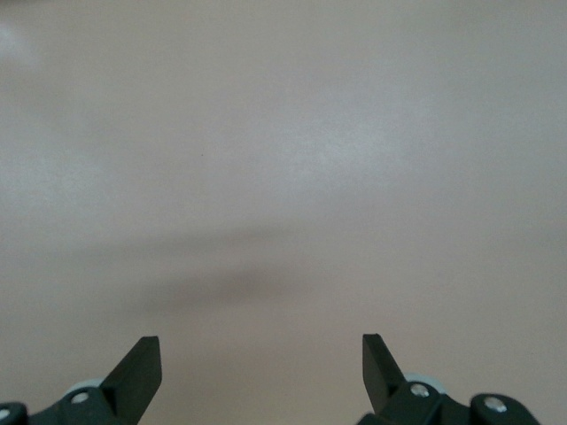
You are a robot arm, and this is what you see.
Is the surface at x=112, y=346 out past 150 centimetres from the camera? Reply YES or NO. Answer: NO
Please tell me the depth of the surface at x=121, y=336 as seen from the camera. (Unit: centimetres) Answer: Roughly 60.9 centimetres
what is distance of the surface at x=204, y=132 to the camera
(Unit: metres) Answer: Roughly 0.588 metres
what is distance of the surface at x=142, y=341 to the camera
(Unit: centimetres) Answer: Roughly 13.9 centimetres
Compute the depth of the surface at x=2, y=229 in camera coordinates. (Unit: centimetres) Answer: Roughly 60.0 centimetres
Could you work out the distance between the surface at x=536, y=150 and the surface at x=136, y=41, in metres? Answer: Roughly 0.709 metres
